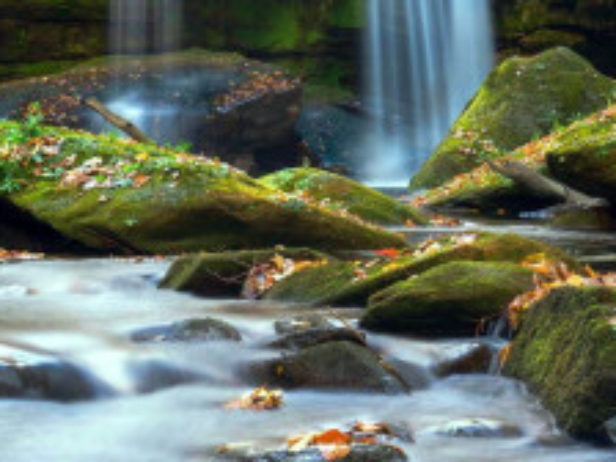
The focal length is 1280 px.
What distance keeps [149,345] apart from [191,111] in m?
10.8

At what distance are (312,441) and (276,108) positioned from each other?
12747 mm

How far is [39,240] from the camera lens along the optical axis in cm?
1057

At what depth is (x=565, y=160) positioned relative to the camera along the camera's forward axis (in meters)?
12.0

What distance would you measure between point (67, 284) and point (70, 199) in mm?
2087

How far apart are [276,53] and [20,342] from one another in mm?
14321

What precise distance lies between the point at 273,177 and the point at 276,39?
7.84 meters

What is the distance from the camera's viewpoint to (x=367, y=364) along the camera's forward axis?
596 centimetres

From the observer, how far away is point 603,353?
17.1ft

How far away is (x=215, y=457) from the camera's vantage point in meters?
4.97

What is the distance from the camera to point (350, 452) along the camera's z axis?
481cm

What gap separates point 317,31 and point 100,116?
5.15 m

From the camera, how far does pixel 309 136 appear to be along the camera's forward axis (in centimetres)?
1878

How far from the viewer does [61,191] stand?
1036 centimetres

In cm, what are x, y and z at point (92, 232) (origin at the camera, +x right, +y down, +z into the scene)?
(-172, 1, 1005)

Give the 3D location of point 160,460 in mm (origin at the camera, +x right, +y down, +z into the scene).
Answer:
(-577, 891, 4993)

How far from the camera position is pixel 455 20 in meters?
18.9

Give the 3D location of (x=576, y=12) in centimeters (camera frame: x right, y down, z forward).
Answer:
(397, -329, 1962)
